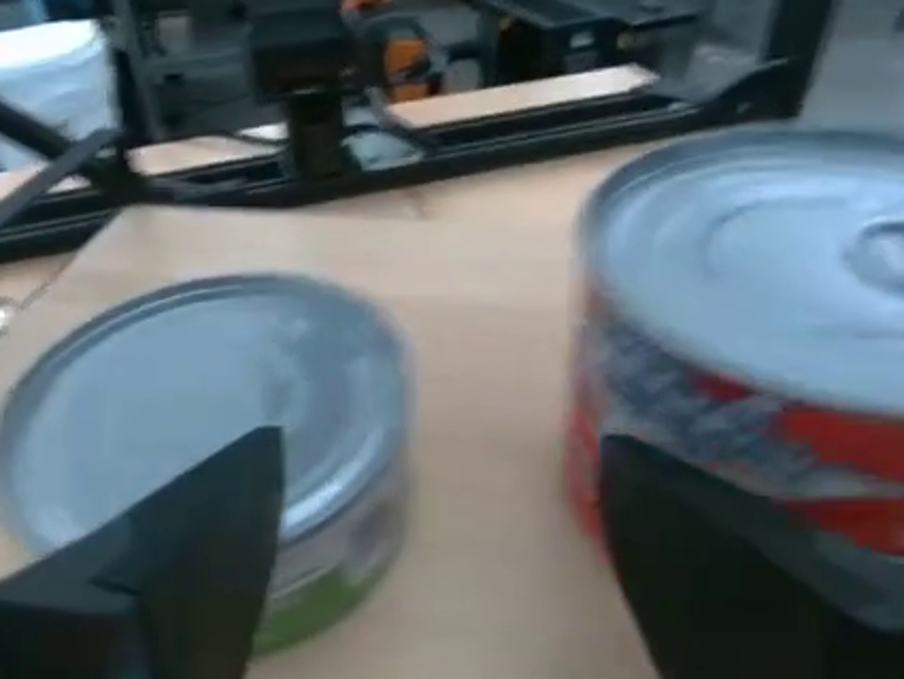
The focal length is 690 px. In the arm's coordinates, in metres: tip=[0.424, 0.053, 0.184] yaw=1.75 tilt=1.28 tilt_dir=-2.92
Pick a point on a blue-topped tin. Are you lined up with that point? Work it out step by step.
Blue-topped tin: at (198, 431)
Spot straight below the gripper: (464, 598)
Gap right in the picture ≈ -0.047 m
Gap up in the picture ≈ 0.018 m
Picture right, in the arm's axes = (cos(yaw), sin(yaw)) = (cos(1.75), sin(1.75)) = (-0.178, 0.984)
Picture up, in the arm's axes = (-sin(yaw), cos(yaw)) = (-0.984, -0.178)
Move = gap right · picture right + gap up · picture up = -0.047 · (-0.178, 0.984) + 0.018 · (-0.984, -0.178) = (-0.009, -0.049) m
Target = tip + move = (0.424, 0.053) + (-0.009, -0.049) = (0.415, 0.004) m
Length of the move = √((-0.009)² + (-0.049)²) = 0.050 m
Lined up (within 0.02 m)? 0.050 ≥ 0.02, so no
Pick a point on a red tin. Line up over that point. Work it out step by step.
Red tin: at (824, 356)
Spot straight below the gripper: (464, 598)
Gap right in the picture ≈ 0.054 m
Gap up in the picture ≈ -0.002 m
Picture right, in the arm's axes = (cos(yaw), sin(yaw)) = (cos(1.75), sin(1.75)) = (-0.178, 0.984)
Picture up, in the arm's axes = (-sin(yaw), cos(yaw)) = (-0.984, -0.178)
Move = gap right · picture right + gap up · picture up = 0.054 · (-0.178, 0.984) + (-0.002) · (-0.984, -0.178) = (-0.008, 0.053) m
Target = tip + move = (0.424, 0.053) + (-0.008, 0.053) = (0.416, 0.106) m
Length of the move = √((-0.008)² + 0.053²) = 0.054 m
Lined up before the move (within 0.02 m)? 0.054 ≥ 0.02, so no
